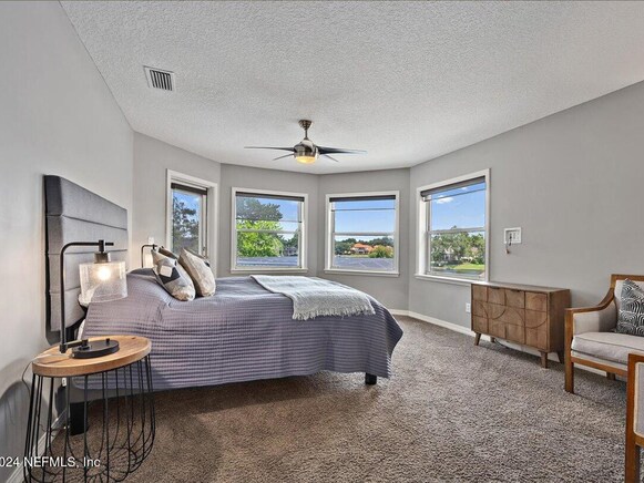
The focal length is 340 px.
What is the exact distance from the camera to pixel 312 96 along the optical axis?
3098 millimetres

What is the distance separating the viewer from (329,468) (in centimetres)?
170

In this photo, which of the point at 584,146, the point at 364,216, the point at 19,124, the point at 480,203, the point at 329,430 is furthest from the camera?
the point at 364,216

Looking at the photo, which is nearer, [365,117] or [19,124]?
[19,124]

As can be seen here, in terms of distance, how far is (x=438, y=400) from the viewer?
245 centimetres

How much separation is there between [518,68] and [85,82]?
313cm

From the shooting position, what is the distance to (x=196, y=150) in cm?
480

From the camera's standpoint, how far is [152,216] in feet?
14.0

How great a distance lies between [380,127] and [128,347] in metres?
3.21

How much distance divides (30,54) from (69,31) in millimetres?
604

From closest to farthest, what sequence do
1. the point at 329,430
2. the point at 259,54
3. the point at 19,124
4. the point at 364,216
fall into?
the point at 19,124 < the point at 329,430 < the point at 259,54 < the point at 364,216

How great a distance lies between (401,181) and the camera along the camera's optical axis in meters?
5.66

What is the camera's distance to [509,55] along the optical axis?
7.82 feet

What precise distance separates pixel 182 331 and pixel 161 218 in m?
2.63

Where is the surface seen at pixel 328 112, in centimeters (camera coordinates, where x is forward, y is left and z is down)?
(343, -7, -129)

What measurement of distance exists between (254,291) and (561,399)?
2.47 m

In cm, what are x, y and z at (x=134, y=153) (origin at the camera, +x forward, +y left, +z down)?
(406, 216, -102)

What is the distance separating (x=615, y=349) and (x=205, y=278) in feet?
9.77

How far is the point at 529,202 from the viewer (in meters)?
3.68

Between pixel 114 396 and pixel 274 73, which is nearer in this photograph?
pixel 114 396

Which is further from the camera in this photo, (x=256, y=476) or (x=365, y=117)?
(x=365, y=117)

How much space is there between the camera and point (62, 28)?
205 centimetres

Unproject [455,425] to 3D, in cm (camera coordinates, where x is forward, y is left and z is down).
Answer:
(209, -82, 113)
